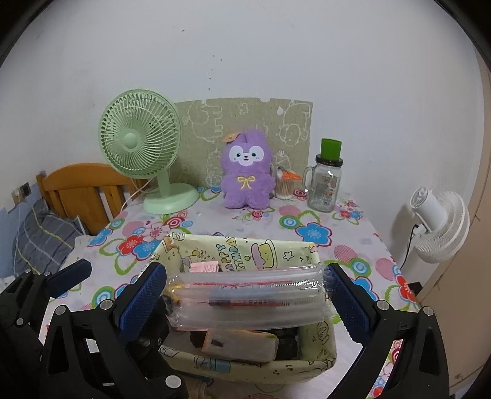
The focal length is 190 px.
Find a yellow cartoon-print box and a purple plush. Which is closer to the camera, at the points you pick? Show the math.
Yellow cartoon-print box: at (245, 365), depth: about 10.2 cm
Purple plush: at (247, 173), depth: about 46.4 cm
Depths: 10.2 < 46.4
Closer to the camera: yellow cartoon-print box
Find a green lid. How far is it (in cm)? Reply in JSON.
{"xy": [331, 150], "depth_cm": 40.0}
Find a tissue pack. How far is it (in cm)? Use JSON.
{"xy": [242, 341], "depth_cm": 11.4}
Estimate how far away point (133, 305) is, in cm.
6.6
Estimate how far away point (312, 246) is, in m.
0.218
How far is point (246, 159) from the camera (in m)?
0.470
